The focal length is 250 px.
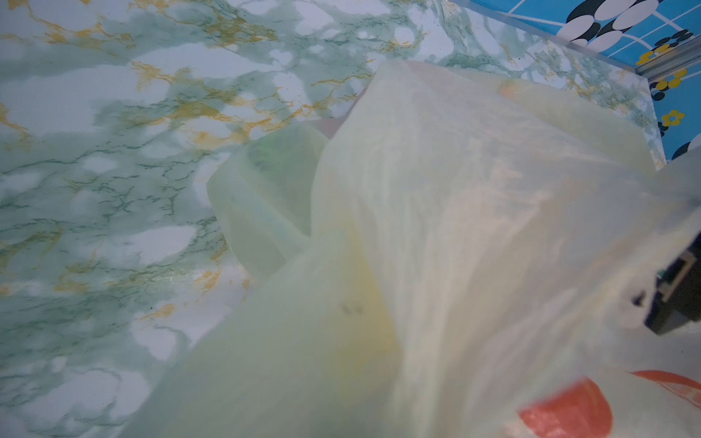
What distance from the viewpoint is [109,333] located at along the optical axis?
0.534ft

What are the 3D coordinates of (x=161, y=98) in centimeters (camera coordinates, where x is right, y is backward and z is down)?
(-16.0, -19.4, -8.0)

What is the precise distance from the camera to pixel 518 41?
38.6 centimetres

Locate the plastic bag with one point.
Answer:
(436,227)

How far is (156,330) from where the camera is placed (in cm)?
17.2

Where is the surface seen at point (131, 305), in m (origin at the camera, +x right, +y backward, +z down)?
(-0.159, -0.169, 0.064)

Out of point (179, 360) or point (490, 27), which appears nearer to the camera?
point (179, 360)

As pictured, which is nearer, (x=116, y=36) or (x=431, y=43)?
(x=116, y=36)

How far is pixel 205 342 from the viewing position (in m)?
0.168

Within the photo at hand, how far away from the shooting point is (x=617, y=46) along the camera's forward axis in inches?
19.65

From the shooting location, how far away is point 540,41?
41.0 cm

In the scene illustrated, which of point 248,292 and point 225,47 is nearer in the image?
point 248,292

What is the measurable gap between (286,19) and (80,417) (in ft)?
1.071

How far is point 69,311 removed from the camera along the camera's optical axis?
0.517 feet

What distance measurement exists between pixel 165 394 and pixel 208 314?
0.047 m

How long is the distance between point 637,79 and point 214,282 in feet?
2.763

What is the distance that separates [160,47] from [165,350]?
8.62 inches

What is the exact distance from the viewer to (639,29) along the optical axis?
461 millimetres
